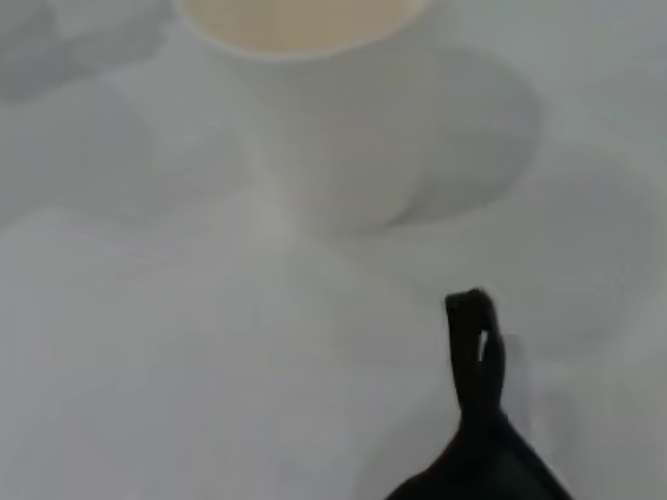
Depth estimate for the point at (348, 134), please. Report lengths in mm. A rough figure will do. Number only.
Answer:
255
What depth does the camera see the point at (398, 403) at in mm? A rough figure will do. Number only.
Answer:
265
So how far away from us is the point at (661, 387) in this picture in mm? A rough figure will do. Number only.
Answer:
263
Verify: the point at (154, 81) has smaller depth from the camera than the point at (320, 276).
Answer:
no
